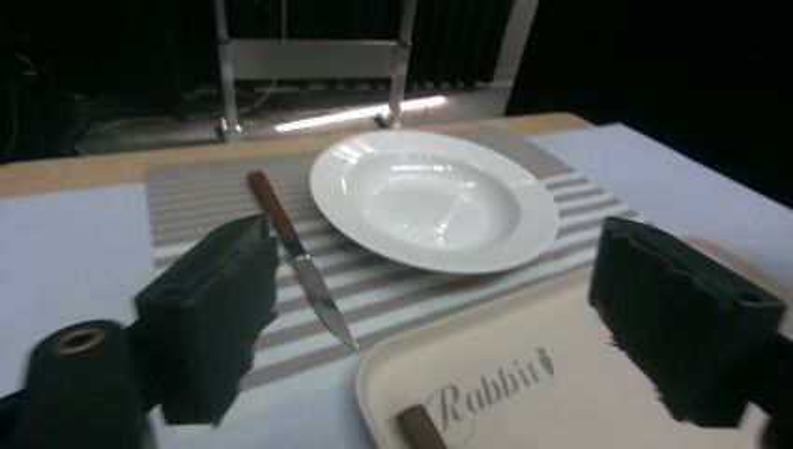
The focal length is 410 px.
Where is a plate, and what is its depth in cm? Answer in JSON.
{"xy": [436, 201], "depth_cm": 38.6}
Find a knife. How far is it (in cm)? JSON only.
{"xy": [318, 294], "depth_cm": 28.1}
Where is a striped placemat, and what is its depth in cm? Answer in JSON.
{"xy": [395, 296], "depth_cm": 29.2}
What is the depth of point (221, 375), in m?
0.070
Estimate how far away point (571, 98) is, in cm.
126.9
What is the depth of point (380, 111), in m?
2.115
